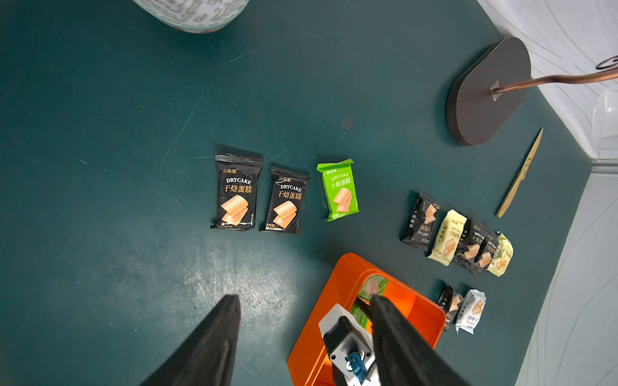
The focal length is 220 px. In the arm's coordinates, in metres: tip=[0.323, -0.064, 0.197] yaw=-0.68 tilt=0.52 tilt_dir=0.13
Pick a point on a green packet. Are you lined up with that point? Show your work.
Green packet: pixel (338, 180)
Where the gripper would land: (252, 220)
Offset right in the picture ≈ 0.112 m
Offset up in the picture ≈ 0.041 m
Picture right, in the arm's axes = (cos(yaw), sin(yaw)) = (cos(-0.68), sin(-0.68)) = (0.778, -0.629)
Picture up, in the arm's axes = (-sin(yaw), cos(yaw)) = (0.629, 0.778)
Move = offset right × picture right + offset up × picture up = 0.112 × (0.778, -0.629) + 0.041 × (0.629, 0.778) = (0.113, -0.039) m
New position = tip + move = (0.323, -0.064) + (0.113, -0.039) = (0.436, -0.103) m
Length of the move = √(0.113² + (-0.039)²) = 0.120 m
Lined up (within 0.02 m)? 0.120 ≥ 0.02, so no
